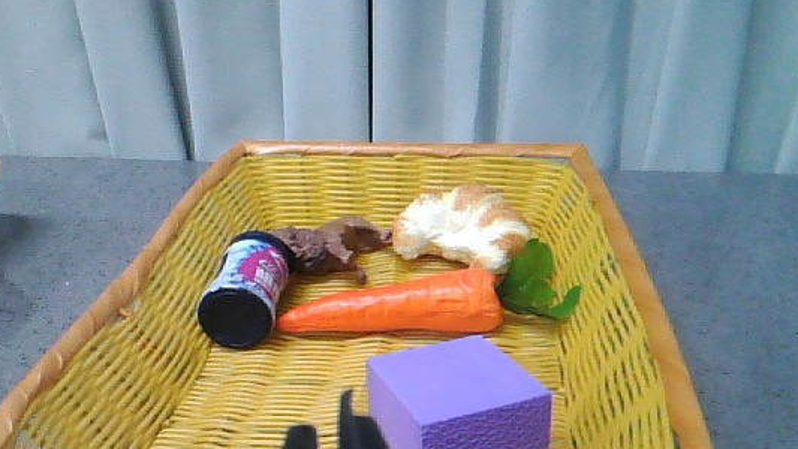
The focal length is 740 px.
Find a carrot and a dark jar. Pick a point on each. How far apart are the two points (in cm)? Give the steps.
Carrot: pixel (460, 301), depth ≈ 45.7 cm
Dark jar: pixel (240, 301), depth ≈ 44.2 cm
Gap across the image ≈ 13.5 cm
Depth gap = 45.7 - 44.2 = 1.5 cm
Total distance = √(gap across the image² + depth gap²) = √(13.5² + 1.5²) = 13.6 cm
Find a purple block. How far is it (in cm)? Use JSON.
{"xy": [463, 416], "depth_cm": 29.1}
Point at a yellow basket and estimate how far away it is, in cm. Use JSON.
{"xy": [150, 427], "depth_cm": 38.9}
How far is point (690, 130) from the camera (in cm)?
67.6
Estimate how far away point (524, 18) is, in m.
0.643
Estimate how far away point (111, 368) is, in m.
0.384
